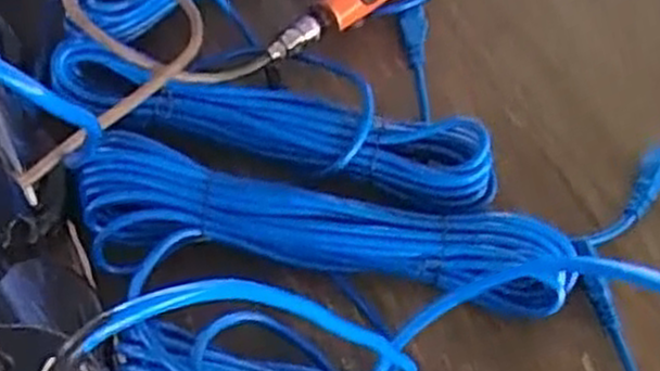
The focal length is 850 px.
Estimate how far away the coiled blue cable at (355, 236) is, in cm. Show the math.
Endpoints: (76, 189), (571, 246)
True size ≈ 34.1 cm
Apparent size = √((571 - 76)² + (246 - 189)²) = 498 px
Depth = focal length × true size / apparent size = 850 × 34.1 / 498 = 58.2 cm
